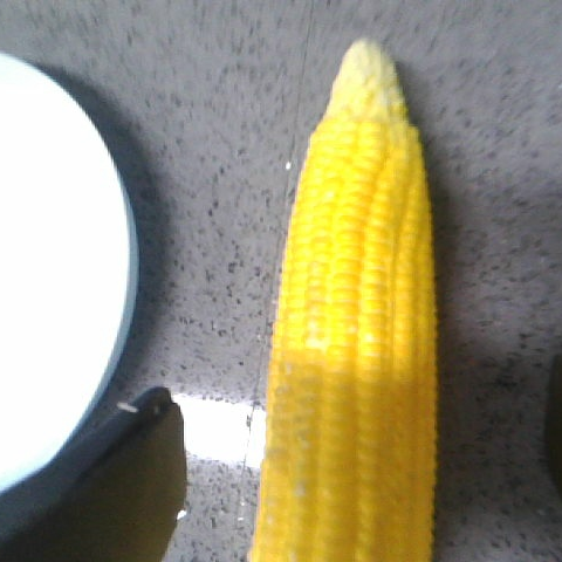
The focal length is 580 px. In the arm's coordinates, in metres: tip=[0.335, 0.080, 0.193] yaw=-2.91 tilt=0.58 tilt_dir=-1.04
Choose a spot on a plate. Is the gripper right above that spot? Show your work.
Plate: pixel (61, 231)
Spot straight below the gripper: (396, 415)
Gap right in the picture ≈ -0.127 m
Gap up in the picture ≈ 0.065 m
Picture right, in the arm's axes = (cos(yaw), sin(yaw)) = (cos(-2.91), sin(-2.91)) = (-0.973, -0.230)
Picture up, in the arm's axes = (-sin(yaw), cos(yaw)) = (0.230, -0.973)
Move = gap right * picture right + gap up * picture up = -0.127 * (-0.973, -0.230) + 0.065 * (0.230, -0.973) = (0.139, -0.034) m
New position = tip + move = (0.335, 0.080) + (0.139, -0.034) = (0.474, 0.046) m
Length of the move = sqrt(0.139^2 + (-0.034)^2) = 0.143 m
Lined up (within 0.02 m)? 0.143 >= 0.02, so no
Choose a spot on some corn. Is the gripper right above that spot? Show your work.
Corn: pixel (347, 479)
Spot straight below the gripper: (396, 415)
Gap right in the picture ≈ -0.012 m
Gap up in the picture ≈ -0.015 m
Picture right, in the arm's axes = (cos(yaw), sin(yaw)) = (cos(-2.91), sin(-2.91)) = (-0.973, -0.230)
Picture up, in the arm's axes = (-sin(yaw), cos(yaw)) = (0.230, -0.973)
Move = gap right * picture right + gap up * picture up = -0.012 * (-0.973, -0.230) + (-0.015) * (0.230, -0.973) = (0.008, 0.017) m
New position = tip + move = (0.335, 0.080) + (0.008, 0.017) = (0.343, 0.097) m
Length of the move = sqrt(0.008^2 + 0.017^2) = 0.019 m
Lined up (within 0.02 m)? 0.019 < 0.02, so yes
